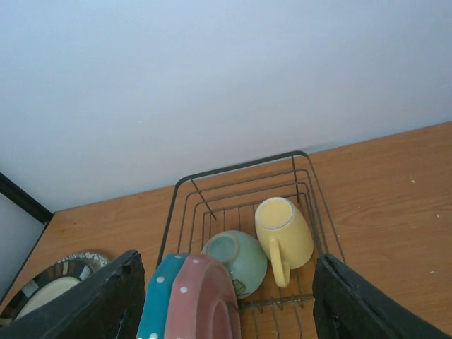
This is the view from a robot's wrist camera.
Q1. Turning the photo upside down by spinning it 180 degrees, on which side would the blue dotted plate @ (151,328) appear, left or right?
A1. Right.

Q2. For the shortest reach from an image edge to the blue dotted plate @ (151,328), should the arm enter from the left or right edge?
A2. Left.

